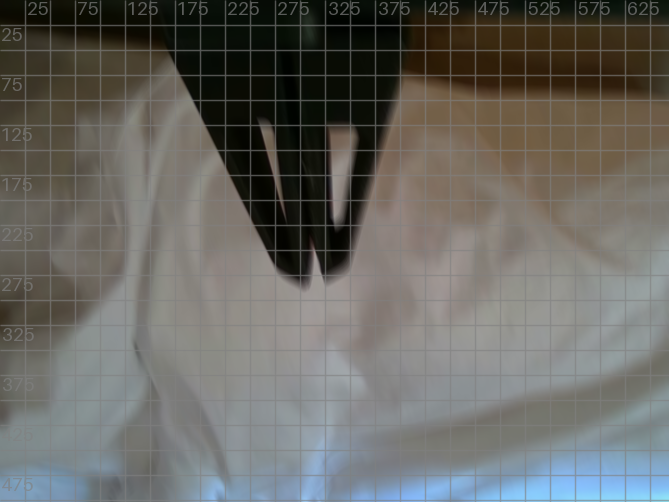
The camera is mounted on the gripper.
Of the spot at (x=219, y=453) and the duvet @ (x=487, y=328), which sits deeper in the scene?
The spot at (x=219, y=453) lies farther out.
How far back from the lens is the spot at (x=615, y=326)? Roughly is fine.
The depth is 15 inches.
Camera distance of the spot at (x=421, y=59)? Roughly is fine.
I'd estimate 30 inches.
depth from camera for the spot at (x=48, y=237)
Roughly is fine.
About 17 inches.
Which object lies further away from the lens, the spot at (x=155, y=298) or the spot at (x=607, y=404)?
The spot at (x=607, y=404) is further.
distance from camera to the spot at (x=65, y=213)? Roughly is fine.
Maybe 16 inches.
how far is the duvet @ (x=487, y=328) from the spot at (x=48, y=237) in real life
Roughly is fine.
Estimated: 16 inches.
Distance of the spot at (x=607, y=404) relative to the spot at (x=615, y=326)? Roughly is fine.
My estimate is 4 inches.
